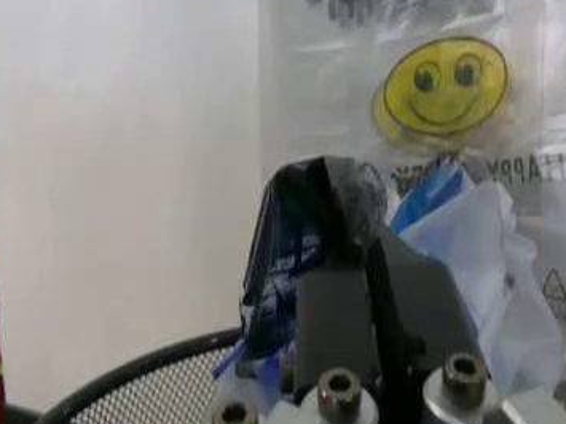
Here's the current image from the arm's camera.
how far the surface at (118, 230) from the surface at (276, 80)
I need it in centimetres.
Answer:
32.7 cm.
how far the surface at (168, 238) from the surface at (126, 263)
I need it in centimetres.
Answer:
8.4 cm.
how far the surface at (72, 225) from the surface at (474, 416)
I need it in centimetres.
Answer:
75.3 cm.
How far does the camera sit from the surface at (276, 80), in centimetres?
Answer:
49.1 cm.
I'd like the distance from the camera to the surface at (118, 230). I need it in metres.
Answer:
0.711 m.
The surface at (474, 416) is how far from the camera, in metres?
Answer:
0.084 m.
